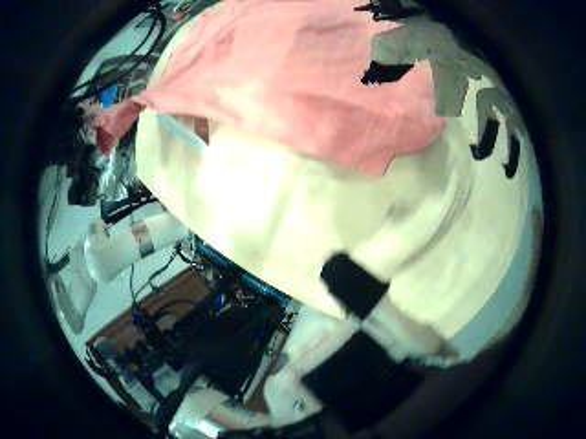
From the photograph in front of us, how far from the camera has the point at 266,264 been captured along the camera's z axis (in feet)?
0.689

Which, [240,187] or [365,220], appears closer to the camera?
[365,220]

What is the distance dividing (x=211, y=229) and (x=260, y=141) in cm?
18.2

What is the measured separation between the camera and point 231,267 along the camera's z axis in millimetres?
332

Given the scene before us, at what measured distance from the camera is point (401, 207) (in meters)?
0.116

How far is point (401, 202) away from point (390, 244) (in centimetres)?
4.9

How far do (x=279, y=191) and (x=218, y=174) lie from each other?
0.104m

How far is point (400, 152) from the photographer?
9.6cm

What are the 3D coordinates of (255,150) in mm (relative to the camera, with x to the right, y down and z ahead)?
(-40, -80, 158)

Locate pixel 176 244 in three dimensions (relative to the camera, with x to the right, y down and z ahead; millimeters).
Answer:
(-368, 94, 372)

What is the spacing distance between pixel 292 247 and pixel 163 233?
0.342 meters

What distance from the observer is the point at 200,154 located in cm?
19.5

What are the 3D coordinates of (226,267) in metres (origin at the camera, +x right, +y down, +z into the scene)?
(-0.169, 0.143, 0.343)

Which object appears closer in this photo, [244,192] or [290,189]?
[290,189]

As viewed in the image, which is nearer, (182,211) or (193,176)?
(193,176)

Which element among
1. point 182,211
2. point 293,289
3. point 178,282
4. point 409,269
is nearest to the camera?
point 409,269

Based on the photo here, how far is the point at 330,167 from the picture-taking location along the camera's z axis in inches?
5.24

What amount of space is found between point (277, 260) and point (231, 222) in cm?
9.4

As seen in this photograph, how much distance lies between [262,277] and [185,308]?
156.2 centimetres

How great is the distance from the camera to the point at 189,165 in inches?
8.39

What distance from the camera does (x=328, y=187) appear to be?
0.461 ft

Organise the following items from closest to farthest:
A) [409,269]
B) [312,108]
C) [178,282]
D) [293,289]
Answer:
[312,108]
[409,269]
[293,289]
[178,282]

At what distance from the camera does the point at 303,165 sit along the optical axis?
0.470ft
